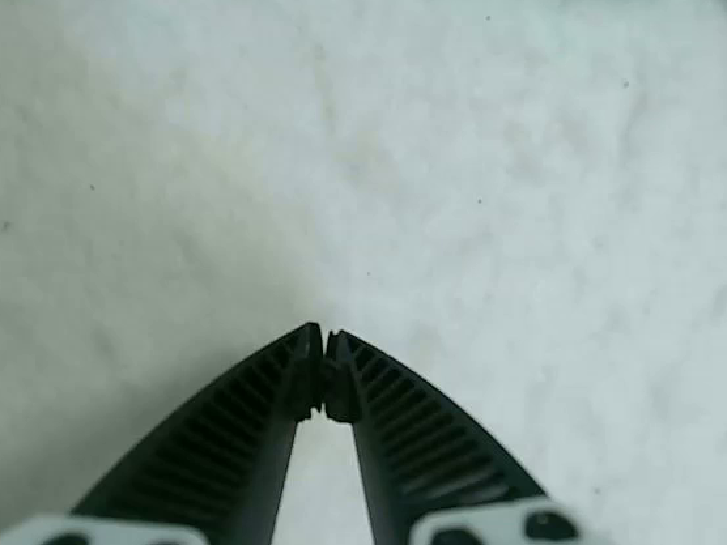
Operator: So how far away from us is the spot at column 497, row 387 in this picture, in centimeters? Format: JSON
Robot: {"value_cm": 15}
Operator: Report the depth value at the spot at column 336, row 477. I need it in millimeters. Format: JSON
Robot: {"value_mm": 142}
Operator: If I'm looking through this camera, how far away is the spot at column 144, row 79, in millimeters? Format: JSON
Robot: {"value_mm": 141}
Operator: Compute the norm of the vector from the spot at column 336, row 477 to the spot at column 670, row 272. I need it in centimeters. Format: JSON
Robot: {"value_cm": 11}
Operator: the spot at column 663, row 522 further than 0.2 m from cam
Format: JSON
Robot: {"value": false}
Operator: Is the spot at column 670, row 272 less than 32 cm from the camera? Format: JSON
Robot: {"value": true}
